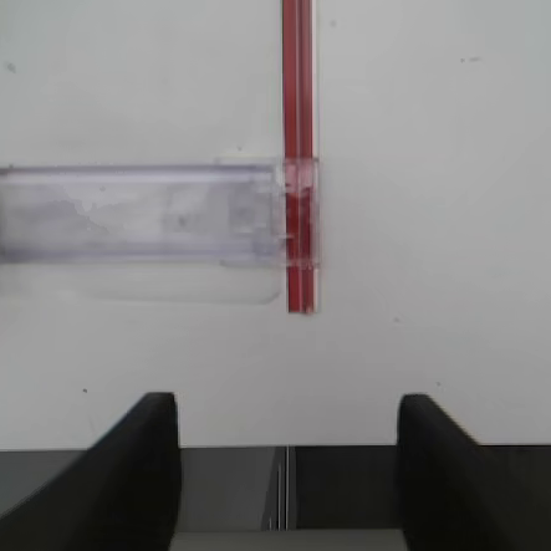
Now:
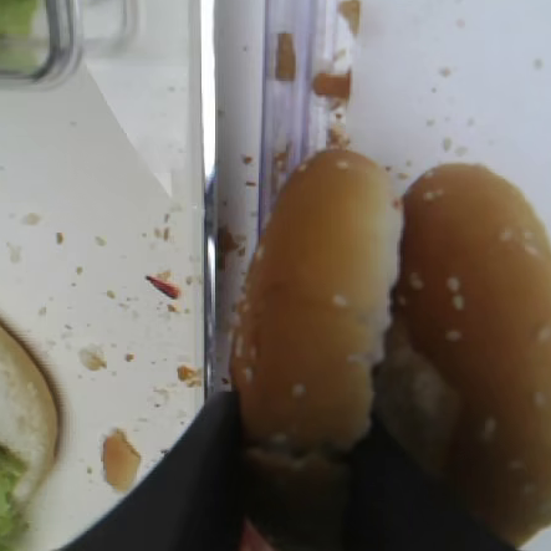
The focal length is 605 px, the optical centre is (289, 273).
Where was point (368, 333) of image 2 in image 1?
out of view
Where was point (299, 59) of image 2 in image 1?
out of view
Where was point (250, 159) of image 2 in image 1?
out of view
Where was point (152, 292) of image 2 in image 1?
out of view
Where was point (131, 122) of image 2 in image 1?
out of view
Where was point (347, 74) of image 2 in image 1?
out of view
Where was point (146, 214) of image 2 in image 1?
out of view
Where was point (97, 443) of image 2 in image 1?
out of view
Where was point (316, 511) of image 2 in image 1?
out of view
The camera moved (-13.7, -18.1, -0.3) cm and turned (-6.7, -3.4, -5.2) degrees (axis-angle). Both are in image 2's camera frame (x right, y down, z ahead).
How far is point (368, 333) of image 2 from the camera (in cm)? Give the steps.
Same point in image 1: out of view, so can't triangulate
Estimated depth ≈ 10.0 cm
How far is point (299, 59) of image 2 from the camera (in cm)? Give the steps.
Same point in image 1: out of view, so can't triangulate
Estimated depth ≈ 15.8 cm
